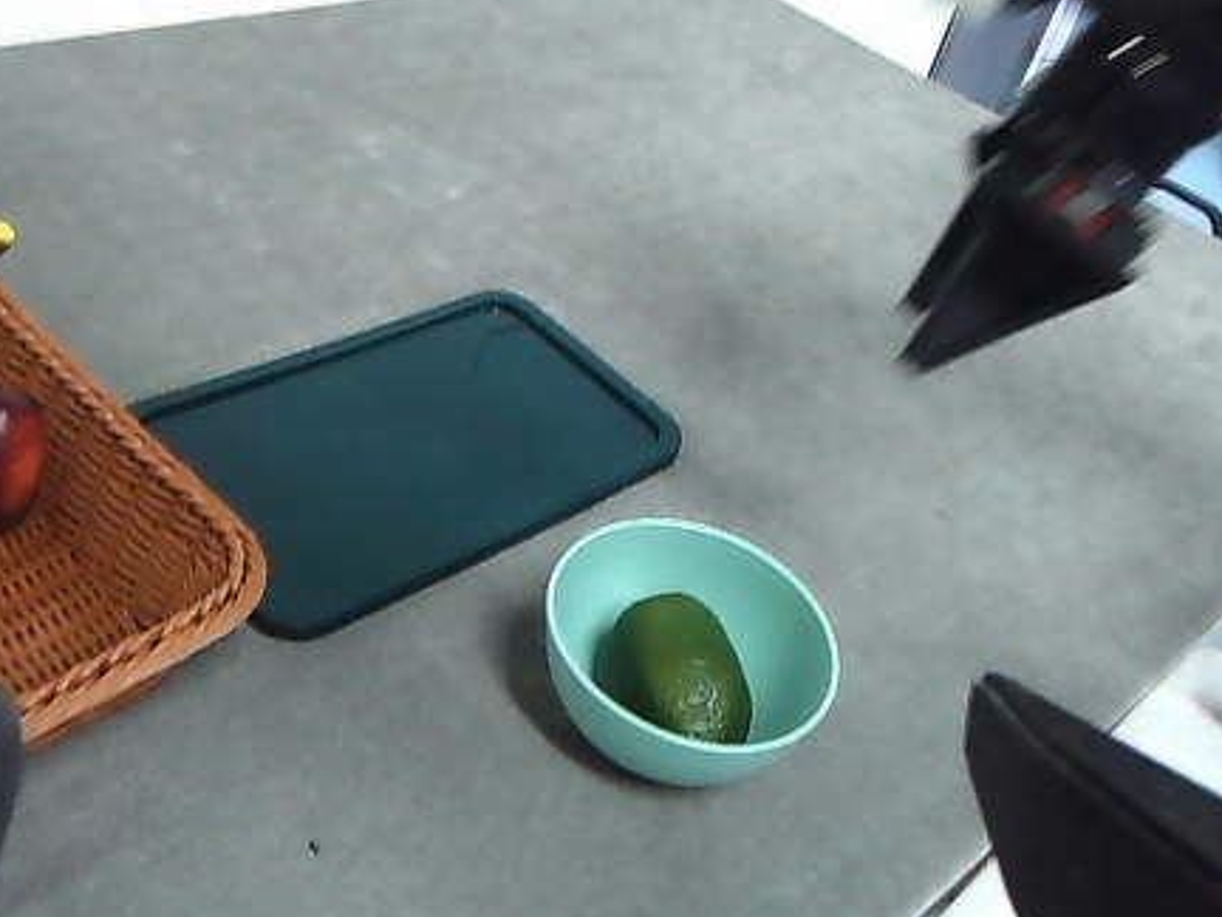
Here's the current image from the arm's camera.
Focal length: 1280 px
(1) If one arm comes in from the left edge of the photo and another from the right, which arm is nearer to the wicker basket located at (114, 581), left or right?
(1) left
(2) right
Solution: (1) left
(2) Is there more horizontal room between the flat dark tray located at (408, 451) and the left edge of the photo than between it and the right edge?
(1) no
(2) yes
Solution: (1) no
